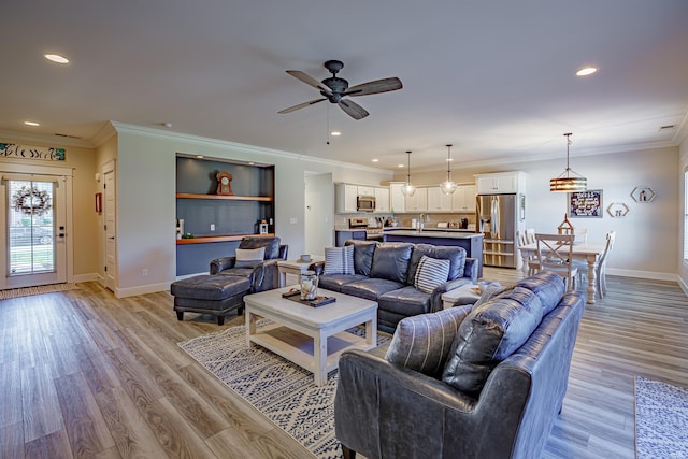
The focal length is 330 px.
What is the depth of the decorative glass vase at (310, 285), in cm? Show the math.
Edge pixels: (309, 270), (309, 300)
Actual size ≈ 28.6 cm
Size in the image = 300 − 270 = 30 px
Distance = focal length × actual size / size in the image = 330 × 28.6 / 30 = 314.6 cm
